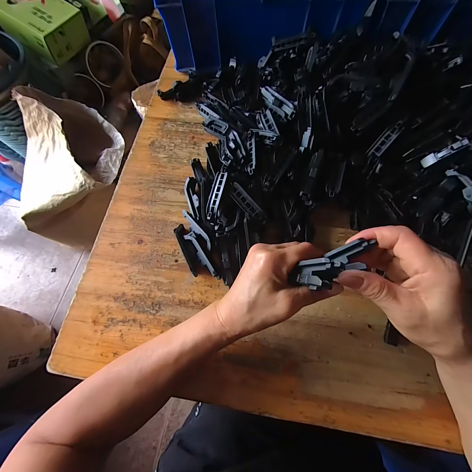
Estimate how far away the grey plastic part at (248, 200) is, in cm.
30.2
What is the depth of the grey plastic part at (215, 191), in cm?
31.0
